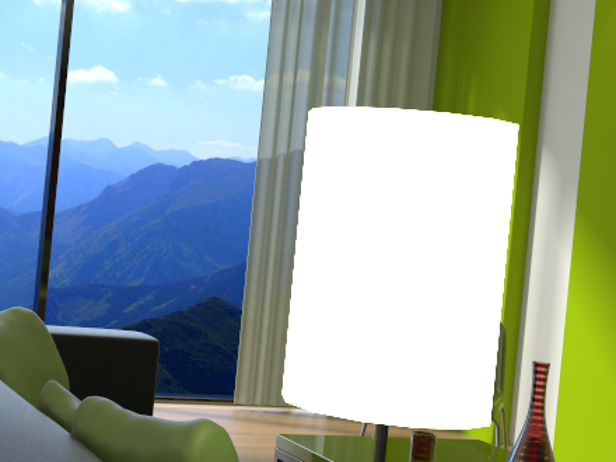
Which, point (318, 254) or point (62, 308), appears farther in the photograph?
point (62, 308)

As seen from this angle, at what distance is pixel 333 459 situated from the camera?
3.92 metres

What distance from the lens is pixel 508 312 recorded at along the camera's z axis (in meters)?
6.65

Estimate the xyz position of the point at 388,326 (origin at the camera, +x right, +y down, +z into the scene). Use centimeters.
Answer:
(10, 12, 158)

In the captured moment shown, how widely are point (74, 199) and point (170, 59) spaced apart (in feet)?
5.78

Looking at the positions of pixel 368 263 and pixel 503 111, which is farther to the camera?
pixel 503 111

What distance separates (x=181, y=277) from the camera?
12.9m

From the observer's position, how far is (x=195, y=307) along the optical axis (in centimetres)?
1288

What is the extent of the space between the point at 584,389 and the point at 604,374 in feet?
0.51

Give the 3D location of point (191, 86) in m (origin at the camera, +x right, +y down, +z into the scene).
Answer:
(-1.21, -1.51, 12.84)

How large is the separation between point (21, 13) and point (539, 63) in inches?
285

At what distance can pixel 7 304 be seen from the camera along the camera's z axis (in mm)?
12527

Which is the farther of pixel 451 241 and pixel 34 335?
pixel 34 335

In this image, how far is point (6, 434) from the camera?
7.67 feet

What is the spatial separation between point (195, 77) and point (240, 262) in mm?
1976

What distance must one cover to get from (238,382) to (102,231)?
20.3ft

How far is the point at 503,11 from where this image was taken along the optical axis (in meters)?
6.85

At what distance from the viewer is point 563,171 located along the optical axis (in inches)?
254

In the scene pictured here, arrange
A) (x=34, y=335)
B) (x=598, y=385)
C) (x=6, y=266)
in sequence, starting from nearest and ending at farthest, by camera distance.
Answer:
(x=34, y=335)
(x=598, y=385)
(x=6, y=266)

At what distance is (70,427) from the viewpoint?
266cm

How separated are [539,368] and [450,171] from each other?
2135mm

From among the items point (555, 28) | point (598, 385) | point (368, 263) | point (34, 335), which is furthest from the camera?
point (555, 28)

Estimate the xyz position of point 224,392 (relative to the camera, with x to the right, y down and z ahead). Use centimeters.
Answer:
(-87, 168, 1289)
